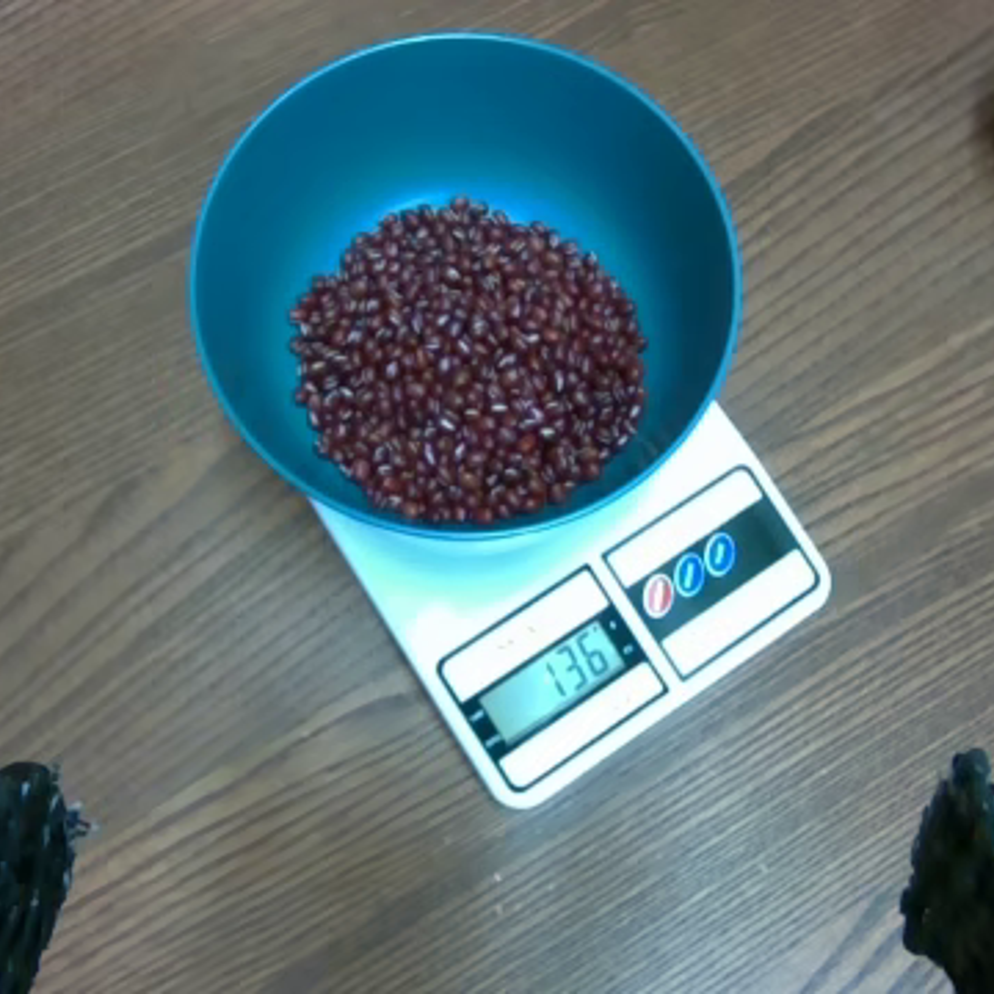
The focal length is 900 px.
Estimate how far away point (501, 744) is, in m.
0.320
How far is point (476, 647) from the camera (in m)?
0.324
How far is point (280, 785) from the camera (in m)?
0.329
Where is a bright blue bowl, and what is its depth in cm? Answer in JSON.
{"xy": [479, 114], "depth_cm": 31.6}
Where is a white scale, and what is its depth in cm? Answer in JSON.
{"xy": [570, 625], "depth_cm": 32.9}
